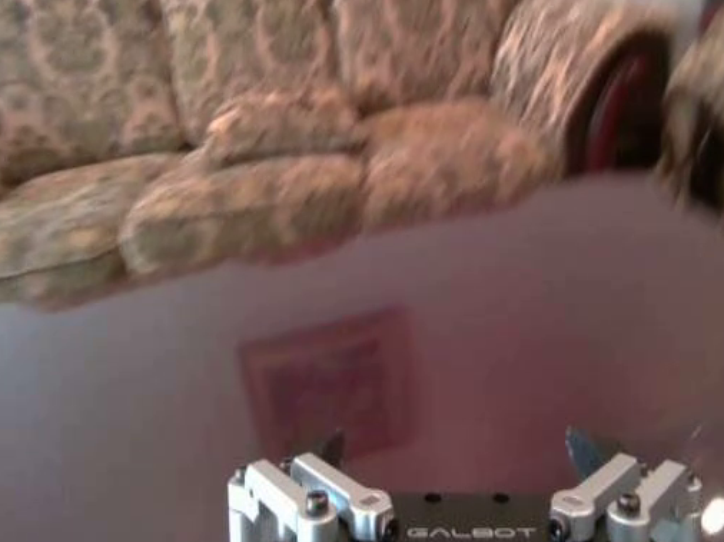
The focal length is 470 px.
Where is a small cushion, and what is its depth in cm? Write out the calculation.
Position in the image: (302, 122)
Edges: (207, 132), (356, 115)
Size in pixels = √((356 - 207)² + (132 - 115)²) = 150 px
True size ≈ 39.5 cm
Distance = focal length · true size / size in pixels = 470 · 39.5 / 150 = 123.8 cm
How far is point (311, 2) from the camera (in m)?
1.568
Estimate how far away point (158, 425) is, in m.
0.501
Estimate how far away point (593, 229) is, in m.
0.748
